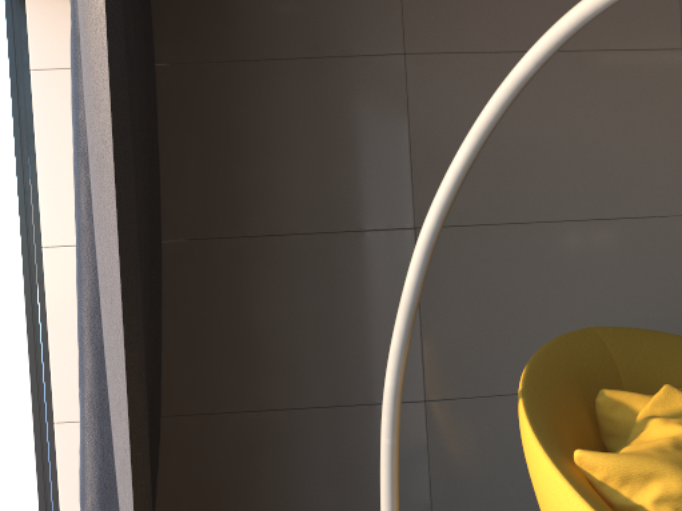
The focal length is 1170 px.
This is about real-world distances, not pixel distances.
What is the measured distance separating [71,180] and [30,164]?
0.76 feet

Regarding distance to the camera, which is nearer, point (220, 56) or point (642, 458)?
point (642, 458)

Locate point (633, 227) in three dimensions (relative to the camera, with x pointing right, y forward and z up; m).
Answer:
(1.20, 4.76, 0.12)

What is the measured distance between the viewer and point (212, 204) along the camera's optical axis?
489 cm

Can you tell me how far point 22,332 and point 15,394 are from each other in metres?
0.32

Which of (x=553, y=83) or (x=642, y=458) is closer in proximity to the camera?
(x=642, y=458)

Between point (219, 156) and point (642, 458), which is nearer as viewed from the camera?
point (642, 458)

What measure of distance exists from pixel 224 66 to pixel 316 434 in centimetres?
151

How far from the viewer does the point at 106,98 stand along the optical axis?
2896 mm

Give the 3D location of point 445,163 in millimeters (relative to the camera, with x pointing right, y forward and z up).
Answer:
(416, 4764, 371)

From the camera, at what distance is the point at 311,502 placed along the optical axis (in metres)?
4.80

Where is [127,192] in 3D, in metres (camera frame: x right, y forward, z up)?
(-0.53, 3.18, 0.16)

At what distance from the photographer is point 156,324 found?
4578 millimetres

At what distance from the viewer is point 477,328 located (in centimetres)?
474

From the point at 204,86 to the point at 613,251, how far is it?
5.77ft

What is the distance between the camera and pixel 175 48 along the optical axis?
492 cm

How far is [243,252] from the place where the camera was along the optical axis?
15.9ft

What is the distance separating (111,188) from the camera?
9.47ft

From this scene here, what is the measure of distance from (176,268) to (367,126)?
37.2 inches

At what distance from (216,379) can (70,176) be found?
3.22 ft

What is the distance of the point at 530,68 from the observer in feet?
8.09
